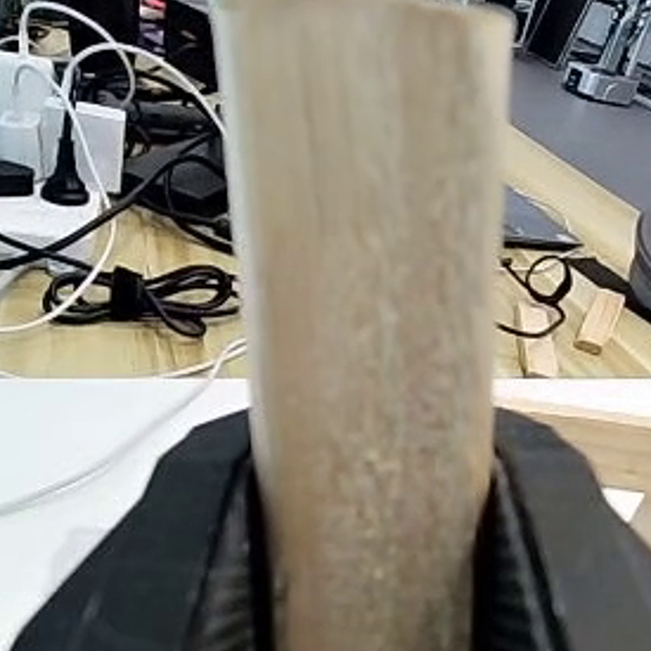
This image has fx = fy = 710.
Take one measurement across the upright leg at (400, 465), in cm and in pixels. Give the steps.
True size ≈ 2.4 cm
Endpoints: (254, 465), (491, 465)
Size in the image = 491 - 254 = 237 px
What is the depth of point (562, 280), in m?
0.708
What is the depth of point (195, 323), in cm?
49.1
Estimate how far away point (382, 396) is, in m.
0.067
